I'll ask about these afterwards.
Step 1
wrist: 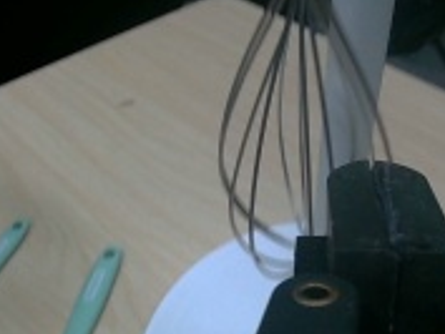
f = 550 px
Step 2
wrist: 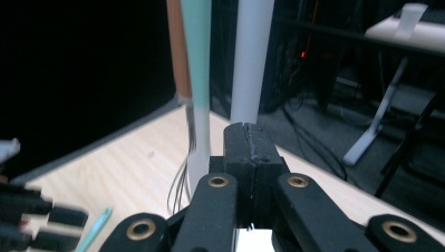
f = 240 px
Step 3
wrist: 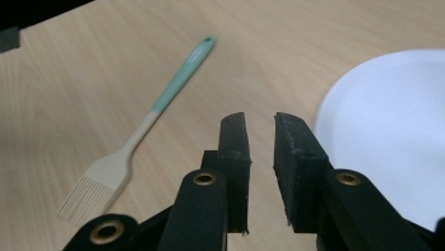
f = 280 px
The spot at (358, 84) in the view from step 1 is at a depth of seventeen centimetres.
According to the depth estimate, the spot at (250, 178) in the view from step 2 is eight centimetres from the camera.
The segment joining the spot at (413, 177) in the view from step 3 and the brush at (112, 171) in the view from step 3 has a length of twenty centimetres.
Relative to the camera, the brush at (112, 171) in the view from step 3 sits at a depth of twenty centimetres.
